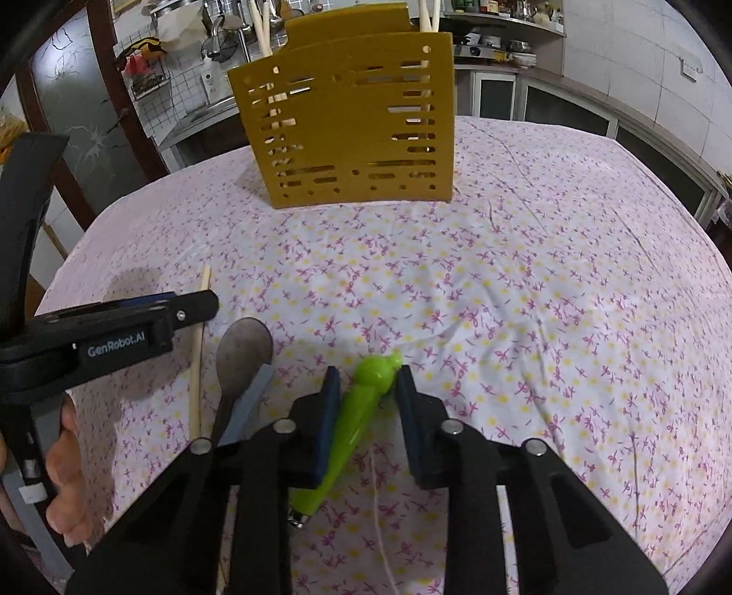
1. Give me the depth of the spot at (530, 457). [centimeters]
The camera is 6.0cm from the spot at (530, 457).
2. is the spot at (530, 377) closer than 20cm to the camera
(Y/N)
Y.
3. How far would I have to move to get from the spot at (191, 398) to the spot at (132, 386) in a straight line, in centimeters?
Around 6.2cm, point to point.
